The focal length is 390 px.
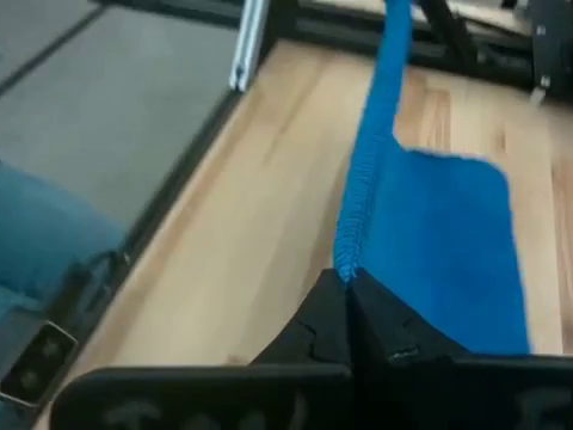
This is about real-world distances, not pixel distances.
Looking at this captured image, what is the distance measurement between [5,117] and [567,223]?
1817 millimetres

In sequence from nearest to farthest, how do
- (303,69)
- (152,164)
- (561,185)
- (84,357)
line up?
(84,357), (561,185), (303,69), (152,164)

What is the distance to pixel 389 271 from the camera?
294 mm

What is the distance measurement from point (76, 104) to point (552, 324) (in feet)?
5.66

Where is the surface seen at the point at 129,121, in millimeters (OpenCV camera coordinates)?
(-601, -359, 1504)

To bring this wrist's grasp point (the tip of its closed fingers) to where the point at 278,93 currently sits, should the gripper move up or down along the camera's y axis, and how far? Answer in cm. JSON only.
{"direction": "up", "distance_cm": 15.4}

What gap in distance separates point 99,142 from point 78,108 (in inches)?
9.56

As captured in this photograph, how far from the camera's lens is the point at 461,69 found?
45.4 centimetres

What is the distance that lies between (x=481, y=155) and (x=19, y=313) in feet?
1.31

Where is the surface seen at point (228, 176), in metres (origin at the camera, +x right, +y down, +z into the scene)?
(-0.053, -0.036, 0.362)

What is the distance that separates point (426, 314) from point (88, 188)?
128.8 cm

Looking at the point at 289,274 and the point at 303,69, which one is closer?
the point at 289,274

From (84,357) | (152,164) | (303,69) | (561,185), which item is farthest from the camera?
(152,164)

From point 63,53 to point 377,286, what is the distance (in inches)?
82.81

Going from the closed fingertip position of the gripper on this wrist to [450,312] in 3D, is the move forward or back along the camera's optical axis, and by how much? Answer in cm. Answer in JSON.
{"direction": "forward", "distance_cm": 17.2}

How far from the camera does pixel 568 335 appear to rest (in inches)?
10.83

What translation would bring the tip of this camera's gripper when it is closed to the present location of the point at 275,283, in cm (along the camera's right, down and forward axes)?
(-2.2, 3.4, 18.9)

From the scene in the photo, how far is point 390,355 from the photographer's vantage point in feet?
0.20

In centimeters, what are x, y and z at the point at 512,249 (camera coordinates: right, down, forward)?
(18.6, 2.8, 31.2)

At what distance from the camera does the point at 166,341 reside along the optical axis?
0.890 ft

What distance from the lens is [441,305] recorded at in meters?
0.28

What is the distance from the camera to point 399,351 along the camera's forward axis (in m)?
0.06

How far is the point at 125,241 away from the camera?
317mm

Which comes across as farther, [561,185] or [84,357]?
[561,185]

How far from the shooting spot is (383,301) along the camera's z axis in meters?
0.08

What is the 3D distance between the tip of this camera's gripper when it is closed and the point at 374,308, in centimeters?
3.1

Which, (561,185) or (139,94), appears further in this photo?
(139,94)
